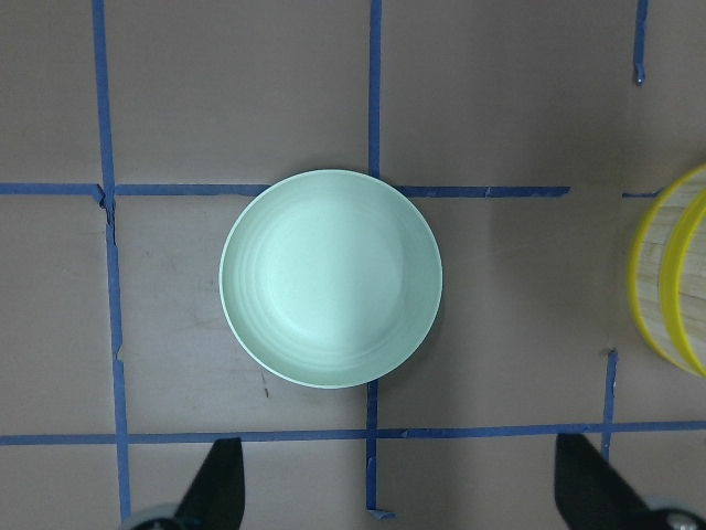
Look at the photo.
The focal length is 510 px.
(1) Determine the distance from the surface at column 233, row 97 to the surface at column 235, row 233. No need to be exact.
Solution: approx. 5 inches
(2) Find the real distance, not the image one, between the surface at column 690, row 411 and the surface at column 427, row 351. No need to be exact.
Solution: approx. 11 inches
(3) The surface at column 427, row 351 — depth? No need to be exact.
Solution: approx. 20 inches
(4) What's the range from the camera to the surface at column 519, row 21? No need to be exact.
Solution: approx. 18 inches
